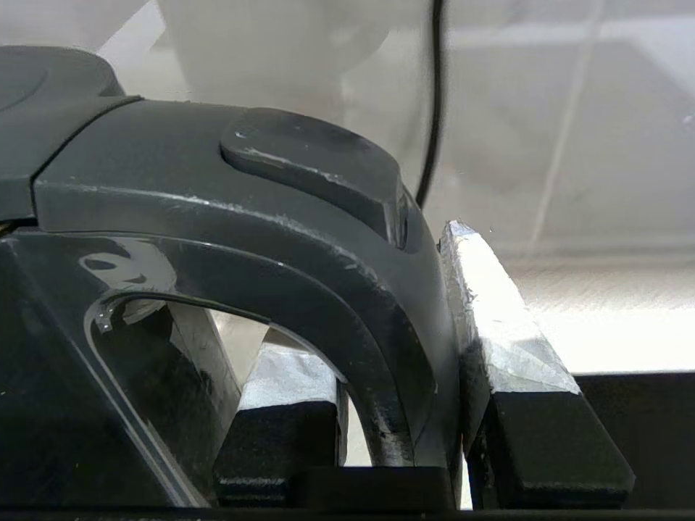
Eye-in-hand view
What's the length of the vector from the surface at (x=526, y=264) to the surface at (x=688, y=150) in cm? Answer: 11.9 centimeters.
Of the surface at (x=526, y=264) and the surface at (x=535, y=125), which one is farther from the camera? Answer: The surface at (x=526, y=264).
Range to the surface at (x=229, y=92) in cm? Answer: 25.7 centimeters.
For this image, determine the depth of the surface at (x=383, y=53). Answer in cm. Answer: 24.2 centimeters.
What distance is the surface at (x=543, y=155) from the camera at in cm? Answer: 28.0 centimeters.
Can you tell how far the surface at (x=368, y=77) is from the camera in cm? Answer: 25.1 centimeters.
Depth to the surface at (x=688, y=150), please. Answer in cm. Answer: 27.6 centimeters.
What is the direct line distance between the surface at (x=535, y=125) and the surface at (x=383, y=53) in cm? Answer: 9.6 centimeters.
